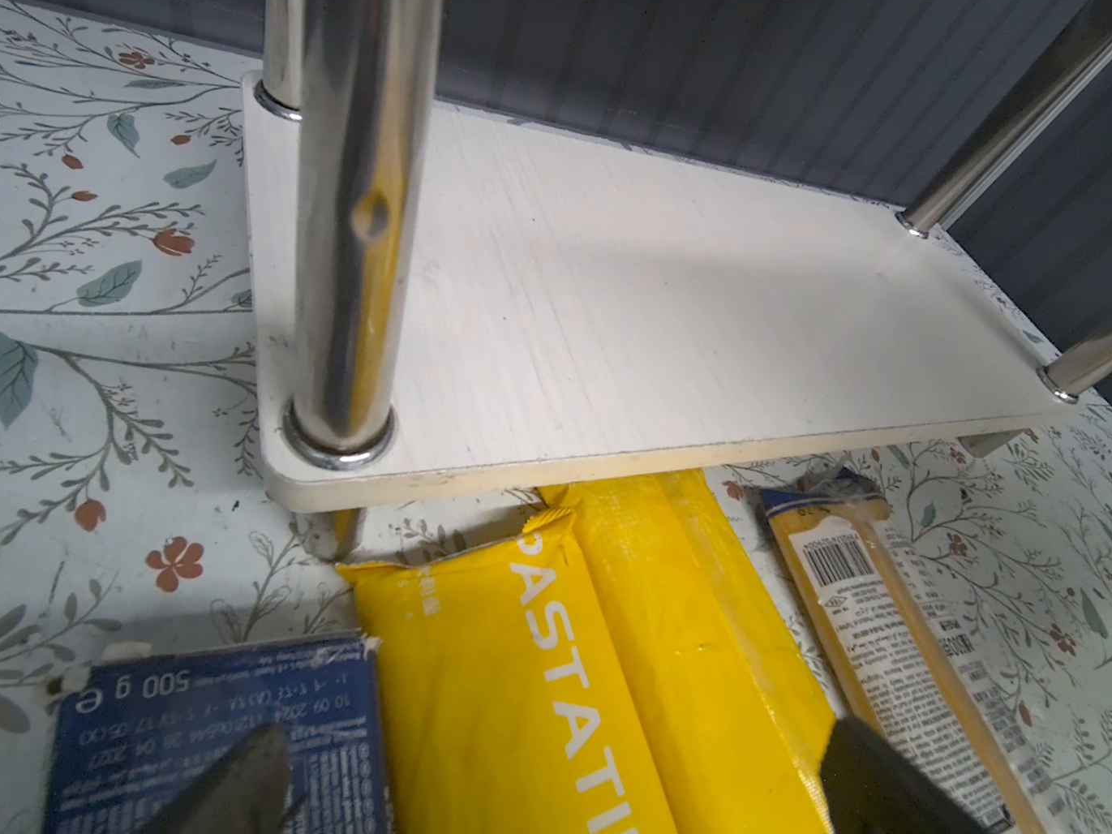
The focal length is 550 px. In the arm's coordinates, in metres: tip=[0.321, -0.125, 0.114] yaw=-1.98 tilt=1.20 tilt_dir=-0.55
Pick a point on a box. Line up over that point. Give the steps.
Box: pixel (158, 713)
Going straight down, the gripper lands at: (462, 812)
Gap right in the picture ≈ -0.078 m
Gap up in the picture ≈ 0.014 m
Picture right, in the arm's axes = (cos(yaw), sin(yaw)) = (cos(-1.98), sin(-1.98)) = (-0.398, -0.917)
Picture up, in the arm's axes = (-sin(yaw), cos(yaw)) = (0.917, -0.398)
Move = gap right · picture right + gap up · picture up = -0.078 · (-0.398, -0.917) + 0.014 · (0.917, -0.398) = (0.044, 0.066) m
Target = tip + move = (0.321, -0.125) + (0.044, 0.066) = (0.365, -0.059) m
Distance to move = √(0.044² + 0.066²) = 0.079 m
Lined up to begin with (within 0.02 m)? 0.079 ≥ 0.02, so no
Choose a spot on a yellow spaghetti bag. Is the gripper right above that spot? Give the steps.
Yellow spaghetti bag: pixel (726, 693)
Going straight down, the gripper lands at: (462, 812)
Gap right in the picture ≈ 0.091 m
Gap up in the picture ≈ 0.038 m
Picture right, in the arm's axes = (cos(yaw), sin(yaw)) = (cos(-1.98), sin(-1.98)) = (-0.398, -0.917)
Picture up, in the arm's axes = (-sin(yaw), cos(yaw)) = (0.917, -0.398)
Move = gap right · picture right + gap up · picture up = 0.091 · (-0.398, -0.917) + 0.038 · (0.917, -0.398) = (-0.001, -0.099) m
Target = tip + move = (0.321, -0.125) + (-0.001, -0.099) = (0.320, -0.224) m
Distance to move = √((-0.001)² + (-0.099)²) = 0.099 m
Lined up (within 0.02 m)? 0.099 ≥ 0.02, so no
